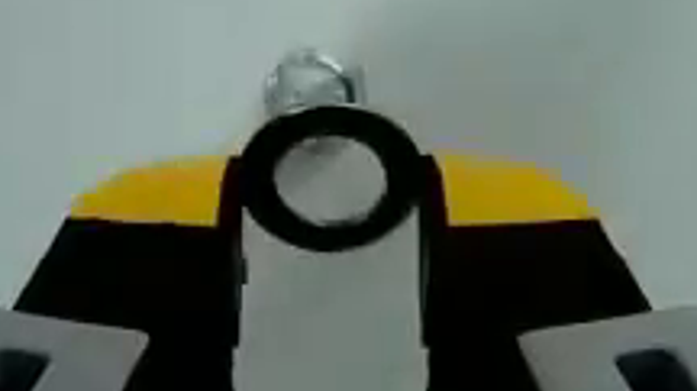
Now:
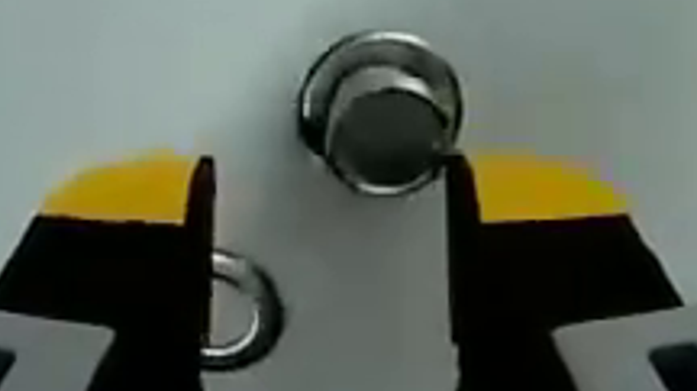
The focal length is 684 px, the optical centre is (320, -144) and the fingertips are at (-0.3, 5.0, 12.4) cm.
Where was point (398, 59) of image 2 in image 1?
[338, 77]
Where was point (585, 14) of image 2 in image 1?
[486, 40]
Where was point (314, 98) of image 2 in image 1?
[267, 113]
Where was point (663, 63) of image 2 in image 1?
[551, 81]
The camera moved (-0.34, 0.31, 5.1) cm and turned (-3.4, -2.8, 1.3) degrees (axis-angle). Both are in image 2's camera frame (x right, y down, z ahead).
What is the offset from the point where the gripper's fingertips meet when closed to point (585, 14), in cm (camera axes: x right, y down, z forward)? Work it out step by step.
Match in image 1: (486, 40)
Lens distortion: too large to triangulate
Depth by eye: about 15.9 cm
Right of the camera: about 6.6 cm
Down from the camera: about 3.9 cm
From the fingertips = (right, down, depth) - fingertips = (6.6, 3.9, 15.9) - (-0.3, 5.0, 12.4) = (6.9, -1.1, 3.5) cm
Between the fingers? no
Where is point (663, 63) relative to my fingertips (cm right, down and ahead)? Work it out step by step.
Match in image 1: (551, 81)
Lens distortion: too large to triangulate
Depth by eye: about 15.4 cm
Right of the camera: about 8.8 cm
Down from the camera: about 5.3 cm
From the fingertips = (right, down, depth) - fingertips = (8.8, 5.3, 15.4) - (-0.3, 5.0, 12.4) = (9.1, 0.3, 3.0) cm
Between the fingers? no
